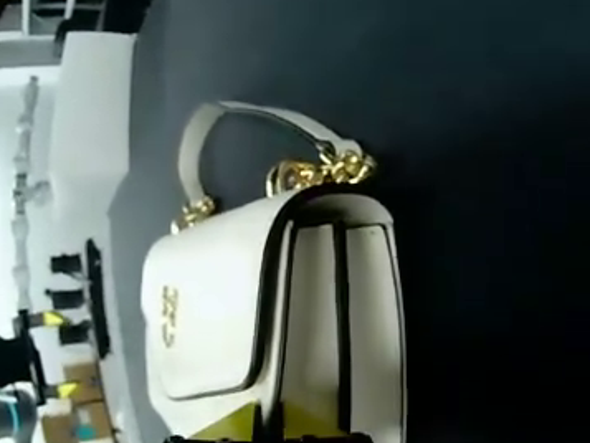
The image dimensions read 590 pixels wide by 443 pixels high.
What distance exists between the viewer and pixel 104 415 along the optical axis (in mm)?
2107

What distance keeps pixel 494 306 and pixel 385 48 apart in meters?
0.109

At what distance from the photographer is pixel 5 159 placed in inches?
89.99

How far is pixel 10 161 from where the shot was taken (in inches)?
91.05

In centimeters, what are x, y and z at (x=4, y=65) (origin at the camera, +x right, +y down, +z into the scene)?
(-267.2, -164.0, 222.8)

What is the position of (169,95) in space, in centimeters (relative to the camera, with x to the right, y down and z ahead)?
(-14.1, -15.1, 37.1)

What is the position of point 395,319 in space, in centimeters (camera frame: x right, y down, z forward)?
(3.6, 3.3, 11.5)

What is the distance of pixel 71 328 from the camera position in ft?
6.402

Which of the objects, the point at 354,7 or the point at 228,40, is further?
the point at 228,40

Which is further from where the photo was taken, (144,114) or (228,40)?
(144,114)

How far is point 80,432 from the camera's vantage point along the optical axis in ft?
6.255

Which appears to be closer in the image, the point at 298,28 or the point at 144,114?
the point at 298,28

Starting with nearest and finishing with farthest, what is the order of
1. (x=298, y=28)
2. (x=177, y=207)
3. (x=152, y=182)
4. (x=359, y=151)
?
(x=359, y=151)
(x=298, y=28)
(x=177, y=207)
(x=152, y=182)

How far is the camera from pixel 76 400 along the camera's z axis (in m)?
2.018

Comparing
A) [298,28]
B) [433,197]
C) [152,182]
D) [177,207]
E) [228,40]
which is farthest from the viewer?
[152,182]

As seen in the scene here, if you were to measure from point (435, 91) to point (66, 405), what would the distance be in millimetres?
2999

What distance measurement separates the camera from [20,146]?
171.8 cm

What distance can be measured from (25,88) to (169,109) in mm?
2367

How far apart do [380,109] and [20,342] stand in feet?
1.739

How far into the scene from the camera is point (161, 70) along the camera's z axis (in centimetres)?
41.2

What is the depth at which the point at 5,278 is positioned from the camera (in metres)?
2.168

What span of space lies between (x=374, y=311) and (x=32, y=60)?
3.761m

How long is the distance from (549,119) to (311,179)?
9.7 cm
